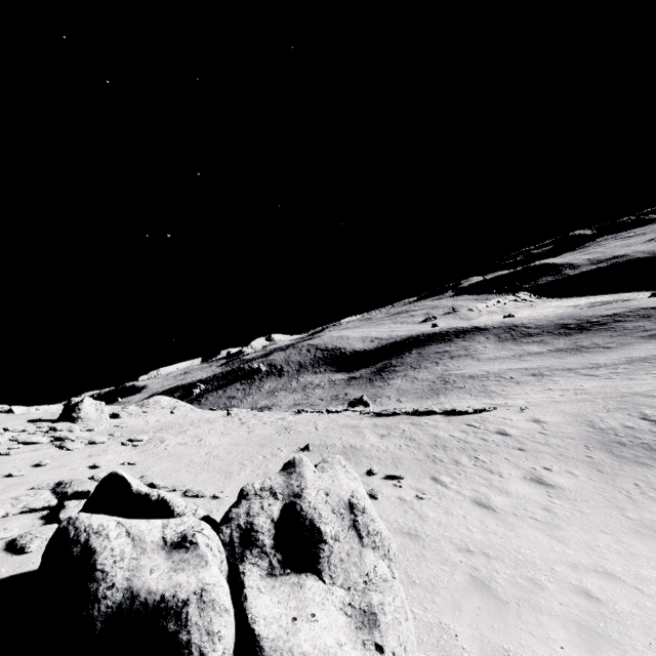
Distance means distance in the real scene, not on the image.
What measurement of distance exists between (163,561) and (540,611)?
699 cm

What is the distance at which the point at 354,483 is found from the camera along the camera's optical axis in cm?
789

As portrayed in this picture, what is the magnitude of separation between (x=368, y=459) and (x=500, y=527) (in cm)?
684

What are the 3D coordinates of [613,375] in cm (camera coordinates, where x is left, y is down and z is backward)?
(-2785, 465, -3200)

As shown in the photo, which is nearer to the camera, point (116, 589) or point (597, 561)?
point (116, 589)

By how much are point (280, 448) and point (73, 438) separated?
12.2 meters

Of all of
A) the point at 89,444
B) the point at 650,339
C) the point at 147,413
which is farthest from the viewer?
the point at 650,339

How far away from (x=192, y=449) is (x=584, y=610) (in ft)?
57.2

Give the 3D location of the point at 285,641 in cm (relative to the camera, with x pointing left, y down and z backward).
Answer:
(62, 459, -481)

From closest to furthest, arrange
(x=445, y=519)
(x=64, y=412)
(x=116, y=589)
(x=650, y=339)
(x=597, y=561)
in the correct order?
(x=116, y=589) < (x=597, y=561) < (x=445, y=519) < (x=64, y=412) < (x=650, y=339)

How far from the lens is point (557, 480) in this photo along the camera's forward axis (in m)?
12.4

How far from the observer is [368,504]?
7.28 m

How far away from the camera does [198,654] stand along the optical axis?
168 inches

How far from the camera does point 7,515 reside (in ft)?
31.1

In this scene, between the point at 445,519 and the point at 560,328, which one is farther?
the point at 560,328

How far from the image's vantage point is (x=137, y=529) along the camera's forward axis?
5238 millimetres

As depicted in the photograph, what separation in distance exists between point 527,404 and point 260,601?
28.6 m

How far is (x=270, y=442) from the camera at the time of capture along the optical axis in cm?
1967

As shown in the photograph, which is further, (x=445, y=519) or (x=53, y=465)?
(x=53, y=465)

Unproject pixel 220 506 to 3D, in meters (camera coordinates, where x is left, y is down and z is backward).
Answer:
(3.50, 5.85, -10.72)

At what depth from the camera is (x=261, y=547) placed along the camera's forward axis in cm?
602

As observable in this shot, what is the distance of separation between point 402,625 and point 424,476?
8517 mm

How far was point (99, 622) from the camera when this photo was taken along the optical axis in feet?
14.6
